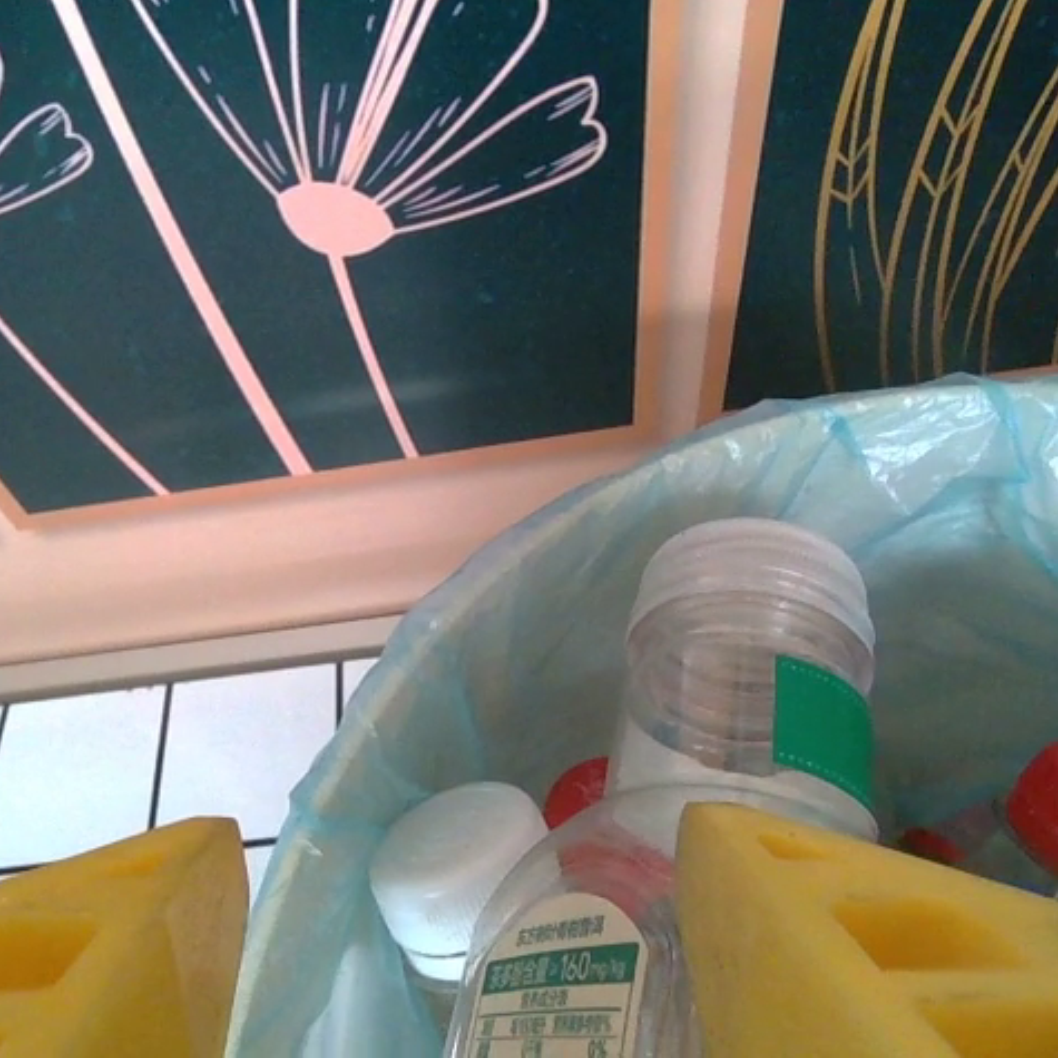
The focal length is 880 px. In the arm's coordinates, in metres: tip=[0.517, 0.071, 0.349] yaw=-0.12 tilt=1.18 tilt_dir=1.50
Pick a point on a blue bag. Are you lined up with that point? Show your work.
Blue bag: at (974, 502)
Spot straight below the gripper: (493, 959)
Gap right in the picture ≈ 0.102 m
Gap up in the picture ≈ 0.085 m
Picture right, in the arm's axes = (cos(yaw), sin(yaw)) = (cos(-0.12), sin(-0.12)) = (0.993, -0.120)
Picture up, in the arm's axes = (-sin(yaw), cos(yaw)) = (0.120, 0.993)
Move = gap right × picture right + gap up × picture up = 0.102 × (0.993, -0.120) + 0.085 × (0.120, 0.993) = (0.111, 0.072) m
New position = tip + move = (0.517, 0.071) + (0.111, 0.072) = (0.628, 0.143) m
Distance to move = √(0.111² + 0.072²) = 0.132 m
Lined up (within 0.02 m)? 0.132 ≥ 0.02, so no
